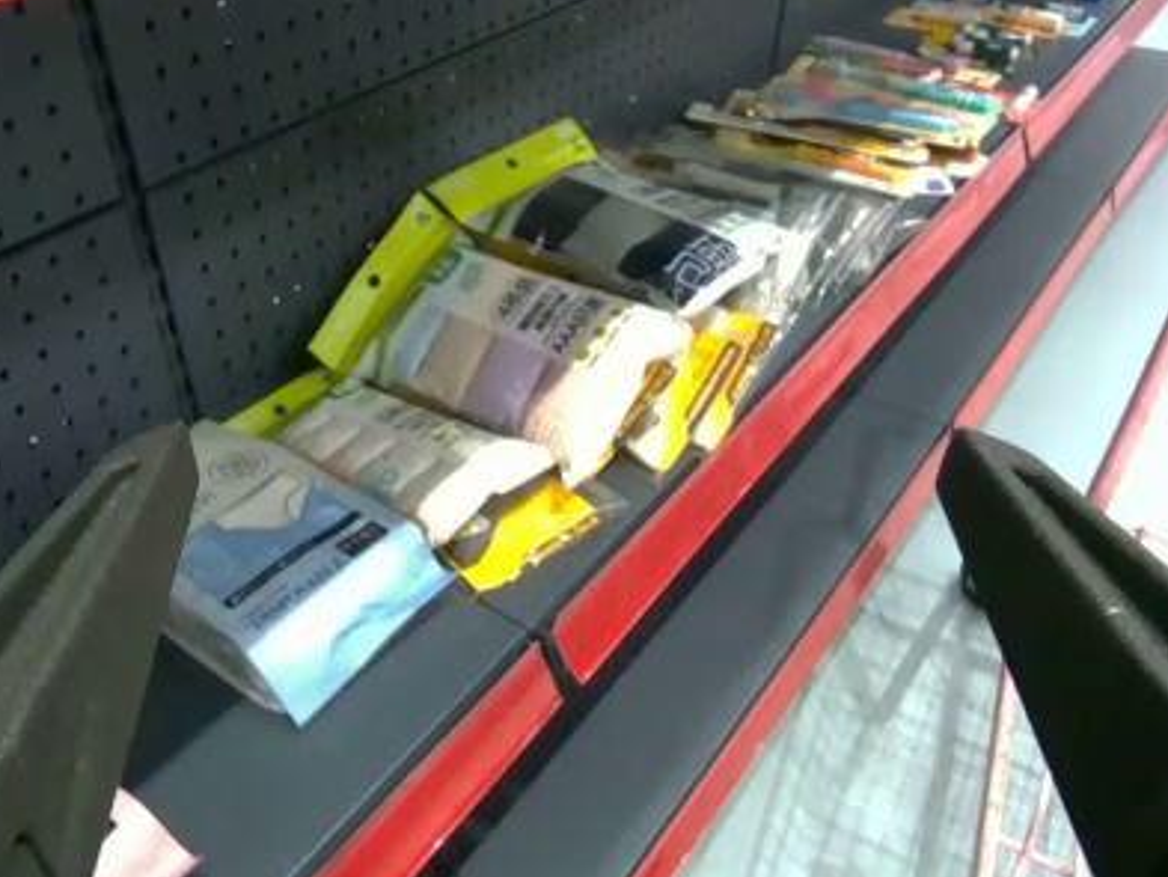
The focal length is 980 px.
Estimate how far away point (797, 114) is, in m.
0.980
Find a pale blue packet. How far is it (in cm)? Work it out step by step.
Location: (307, 575)
Edges: (221, 672), (335, 481)
Span in the image = sqrt((335 - 221)**2 + (672 - 481)**2) = 222 px
Real span ~ 12.7 cm
Depth = focal length * real span / span in the image = 980 * 12.7 / 222 = 56.1 cm
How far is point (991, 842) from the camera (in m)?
0.868
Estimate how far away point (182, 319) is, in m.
0.651
